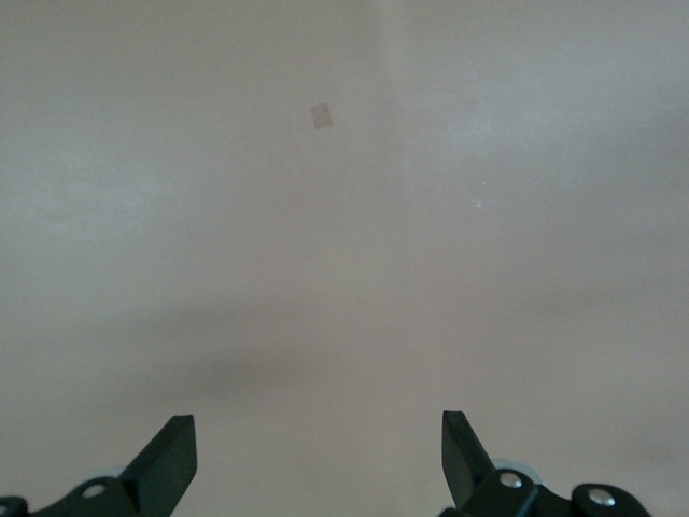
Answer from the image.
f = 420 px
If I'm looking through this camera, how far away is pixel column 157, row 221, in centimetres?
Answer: roughly 57.8 cm
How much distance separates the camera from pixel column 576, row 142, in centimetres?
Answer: roughly 55.8 cm
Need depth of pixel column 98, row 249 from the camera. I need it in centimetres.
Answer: roughly 58.3 cm
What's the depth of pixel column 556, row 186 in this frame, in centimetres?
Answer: roughly 56.7 cm
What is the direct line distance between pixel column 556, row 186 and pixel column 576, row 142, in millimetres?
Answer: roughly 63 mm
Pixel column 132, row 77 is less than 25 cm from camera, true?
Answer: no
